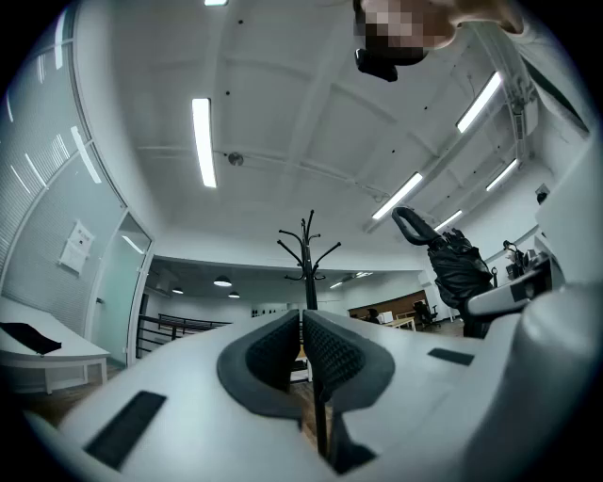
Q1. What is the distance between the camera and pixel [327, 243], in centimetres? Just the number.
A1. 360.1

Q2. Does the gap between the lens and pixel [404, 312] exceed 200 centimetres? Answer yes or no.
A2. yes

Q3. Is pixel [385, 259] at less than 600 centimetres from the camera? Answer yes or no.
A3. yes

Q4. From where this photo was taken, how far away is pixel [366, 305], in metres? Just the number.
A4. 5.970

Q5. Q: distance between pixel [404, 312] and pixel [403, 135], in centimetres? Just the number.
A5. 616.5

